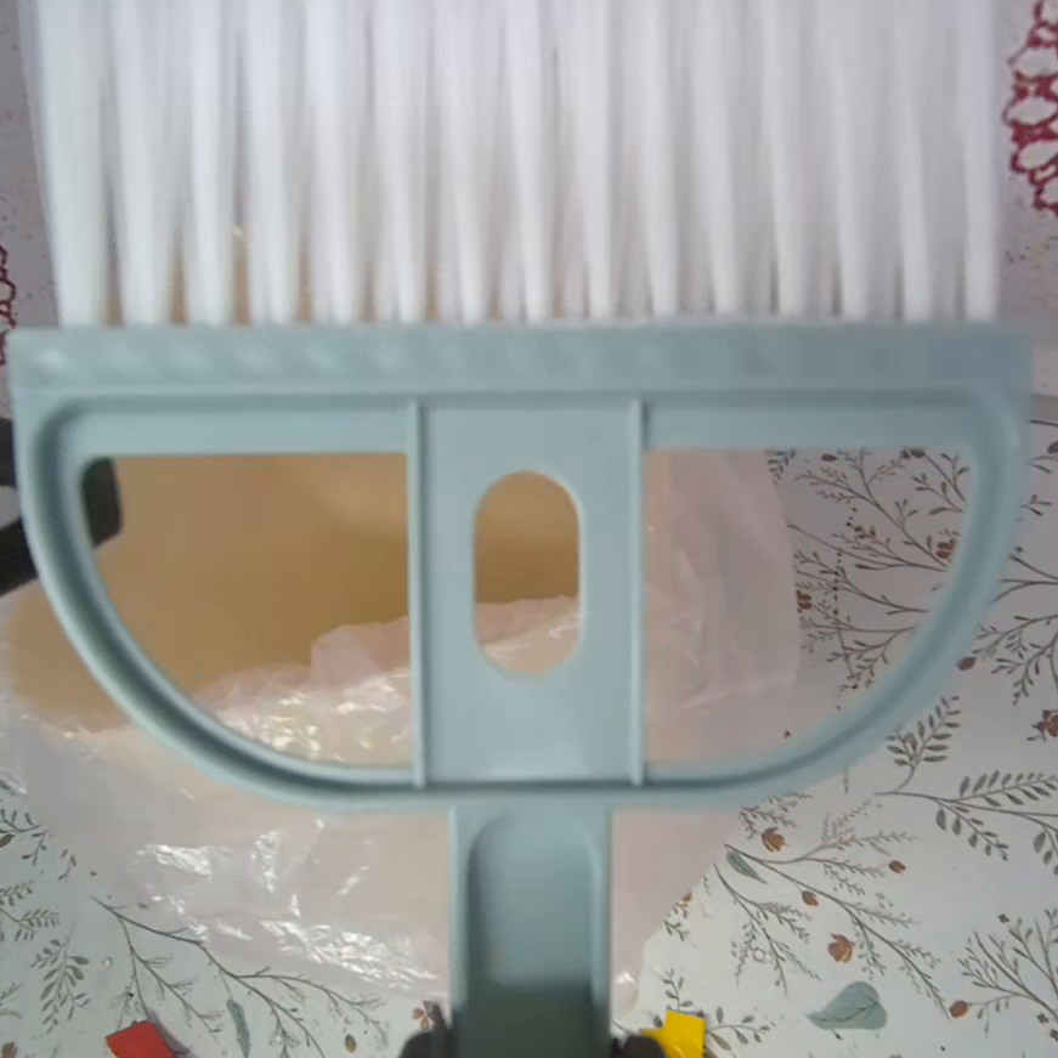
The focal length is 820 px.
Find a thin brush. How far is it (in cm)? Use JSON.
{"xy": [354, 126], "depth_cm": 8.3}
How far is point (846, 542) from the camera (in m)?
0.491
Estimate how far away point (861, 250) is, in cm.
8.7
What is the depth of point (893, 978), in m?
0.375
